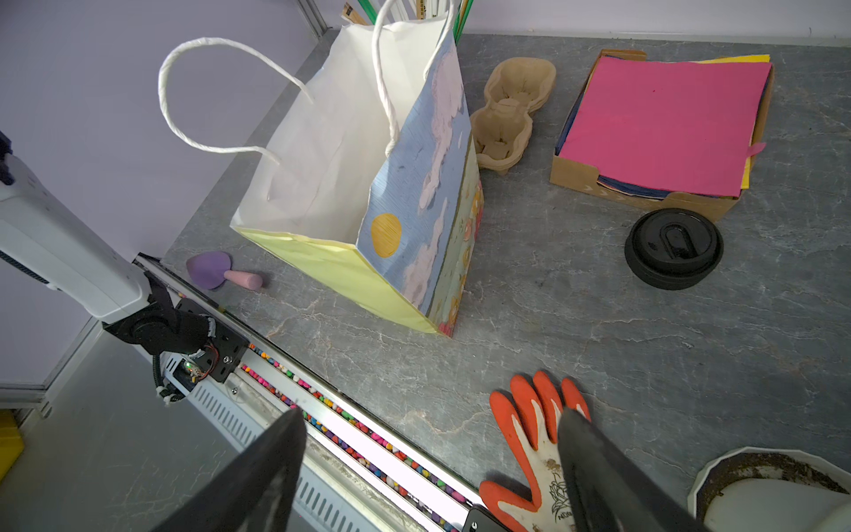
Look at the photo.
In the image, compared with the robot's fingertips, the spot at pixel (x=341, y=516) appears lower.
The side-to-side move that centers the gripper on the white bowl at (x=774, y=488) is 12.1 in right.
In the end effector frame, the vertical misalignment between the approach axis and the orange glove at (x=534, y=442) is 9.1 in down.
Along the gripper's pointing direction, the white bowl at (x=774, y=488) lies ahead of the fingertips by 3.3 in.
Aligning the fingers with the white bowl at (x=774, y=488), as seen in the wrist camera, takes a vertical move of 8.0 in down.
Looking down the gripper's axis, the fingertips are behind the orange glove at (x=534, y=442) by 5.7 in.
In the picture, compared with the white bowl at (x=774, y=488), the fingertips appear higher.
